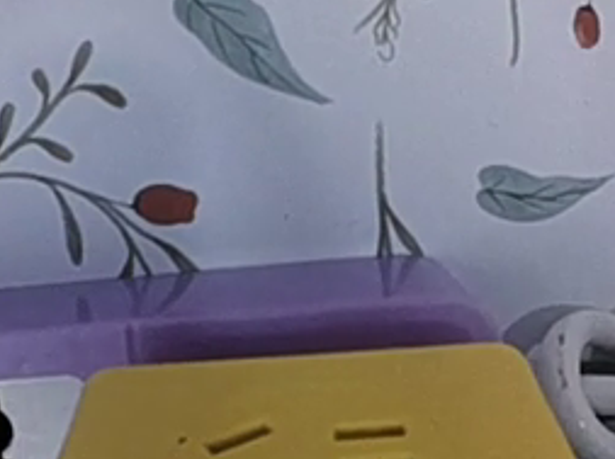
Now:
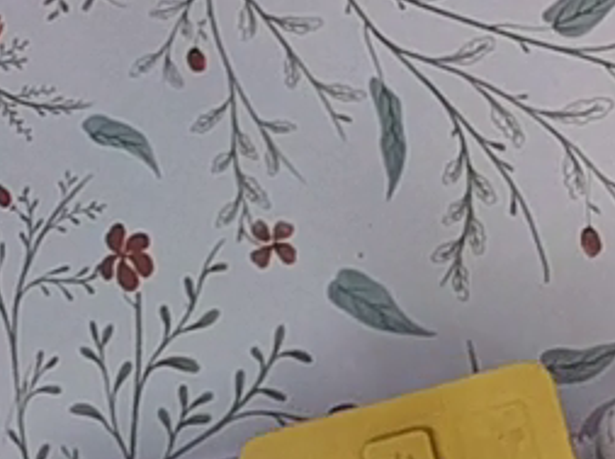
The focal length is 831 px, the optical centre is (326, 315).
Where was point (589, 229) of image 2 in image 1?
[588, 8]
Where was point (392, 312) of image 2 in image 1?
[270, 53]
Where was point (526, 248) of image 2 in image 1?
[494, 8]
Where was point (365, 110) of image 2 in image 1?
out of view
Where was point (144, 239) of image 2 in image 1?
out of view
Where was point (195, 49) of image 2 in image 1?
out of view
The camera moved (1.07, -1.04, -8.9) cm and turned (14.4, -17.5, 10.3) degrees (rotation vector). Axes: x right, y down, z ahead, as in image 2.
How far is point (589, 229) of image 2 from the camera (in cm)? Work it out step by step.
In image 1: (588, 8)
Lens distortion: too large to triangulate
Depth ≈ 22.3 cm
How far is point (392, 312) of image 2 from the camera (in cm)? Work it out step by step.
In image 1: (270, 53)
Lens distortion: too large to triangulate
Depth ≈ 23.3 cm
